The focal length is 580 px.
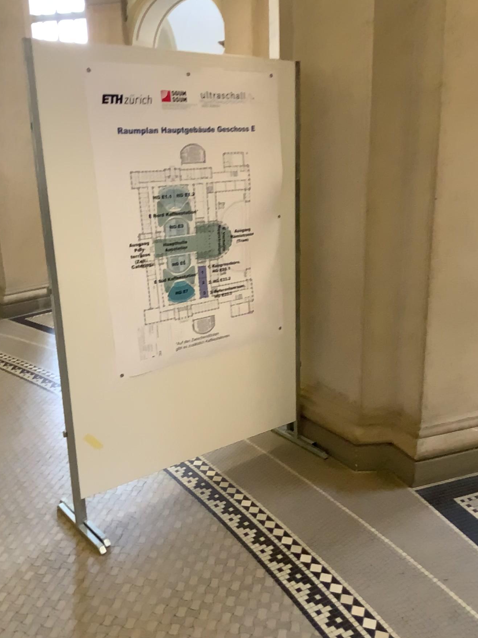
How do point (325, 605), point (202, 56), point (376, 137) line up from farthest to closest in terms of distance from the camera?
point (376, 137) → point (202, 56) → point (325, 605)

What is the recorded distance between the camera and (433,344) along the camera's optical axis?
269cm

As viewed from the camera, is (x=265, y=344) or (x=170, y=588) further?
(x=265, y=344)

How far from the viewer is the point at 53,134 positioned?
2.09 metres

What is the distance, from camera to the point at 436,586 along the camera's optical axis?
2102mm

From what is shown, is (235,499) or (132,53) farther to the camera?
(235,499)

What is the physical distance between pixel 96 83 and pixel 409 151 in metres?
1.34

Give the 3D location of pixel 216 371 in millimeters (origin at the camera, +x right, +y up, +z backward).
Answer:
(-108, -249, -2746)

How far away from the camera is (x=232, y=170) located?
8.35 ft

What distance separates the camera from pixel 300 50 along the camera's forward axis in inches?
112

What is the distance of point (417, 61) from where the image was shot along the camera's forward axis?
2408mm

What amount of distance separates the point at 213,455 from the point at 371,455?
2.61 ft

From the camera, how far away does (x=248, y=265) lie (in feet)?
8.95

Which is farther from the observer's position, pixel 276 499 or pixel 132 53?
pixel 276 499

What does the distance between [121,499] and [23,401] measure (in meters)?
1.45

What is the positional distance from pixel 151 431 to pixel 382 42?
1967 millimetres

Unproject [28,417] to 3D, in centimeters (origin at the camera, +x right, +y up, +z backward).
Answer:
(-128, -60, -353)

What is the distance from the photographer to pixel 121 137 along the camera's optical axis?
223 cm

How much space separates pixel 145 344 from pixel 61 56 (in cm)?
116

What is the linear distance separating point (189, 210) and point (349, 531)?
1504 mm

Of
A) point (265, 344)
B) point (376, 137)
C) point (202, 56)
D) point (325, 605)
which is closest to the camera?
point (325, 605)

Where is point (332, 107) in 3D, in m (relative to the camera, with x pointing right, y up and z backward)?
(0.44, 0.98, -2.68)

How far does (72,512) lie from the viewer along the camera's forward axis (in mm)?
2446
